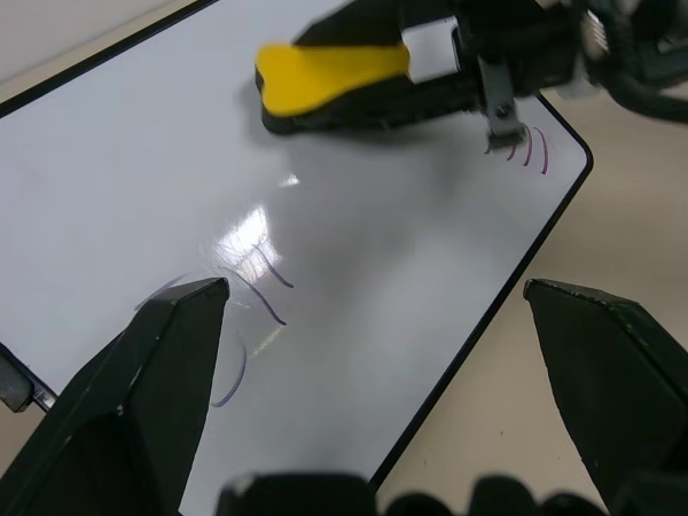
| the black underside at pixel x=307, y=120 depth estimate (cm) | 18.8 |
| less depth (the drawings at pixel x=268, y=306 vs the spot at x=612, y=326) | spot at x=612, y=326 |
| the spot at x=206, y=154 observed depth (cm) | 18.9 |
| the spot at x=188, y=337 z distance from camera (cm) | 7.8 |
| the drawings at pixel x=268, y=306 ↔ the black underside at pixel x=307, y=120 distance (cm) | 7.8 |
